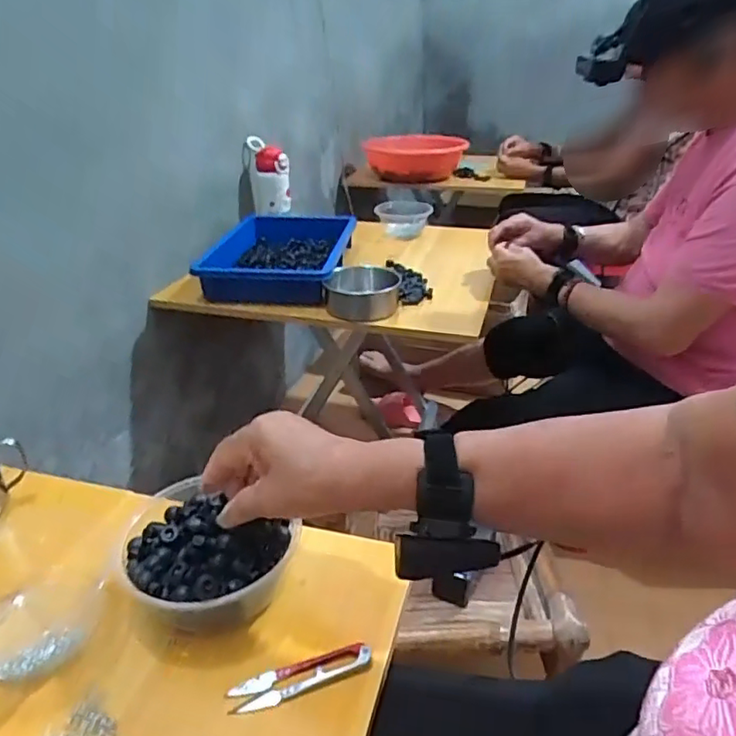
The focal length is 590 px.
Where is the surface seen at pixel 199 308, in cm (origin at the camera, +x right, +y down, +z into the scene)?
(-30.2, -10.6, 105.1)

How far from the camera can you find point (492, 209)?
7.829 ft

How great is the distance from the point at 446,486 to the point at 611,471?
0.10 meters

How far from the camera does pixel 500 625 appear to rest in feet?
2.50

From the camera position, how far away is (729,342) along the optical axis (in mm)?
864

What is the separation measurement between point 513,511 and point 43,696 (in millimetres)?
347

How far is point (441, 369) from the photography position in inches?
60.74

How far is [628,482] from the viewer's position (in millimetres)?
355

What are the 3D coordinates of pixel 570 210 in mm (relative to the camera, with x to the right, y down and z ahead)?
(627, -486, 1819)

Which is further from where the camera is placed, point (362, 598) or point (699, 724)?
point (362, 598)

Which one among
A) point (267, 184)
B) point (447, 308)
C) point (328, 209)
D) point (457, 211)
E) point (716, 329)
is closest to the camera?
point (716, 329)

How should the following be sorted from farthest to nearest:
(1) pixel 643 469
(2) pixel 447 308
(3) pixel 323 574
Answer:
(2) pixel 447 308, (3) pixel 323 574, (1) pixel 643 469

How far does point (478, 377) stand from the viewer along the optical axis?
1.52m

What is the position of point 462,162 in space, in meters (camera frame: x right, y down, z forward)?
(0.314, -0.681, 1.953)

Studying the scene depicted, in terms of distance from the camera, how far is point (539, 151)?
2033mm

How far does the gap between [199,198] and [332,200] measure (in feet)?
1.70

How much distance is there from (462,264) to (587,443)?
1.16 m

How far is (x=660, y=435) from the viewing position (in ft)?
1.16

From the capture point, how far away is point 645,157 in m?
2.00

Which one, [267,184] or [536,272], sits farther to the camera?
[267,184]

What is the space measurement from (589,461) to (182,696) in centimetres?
31.9

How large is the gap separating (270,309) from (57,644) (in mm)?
663
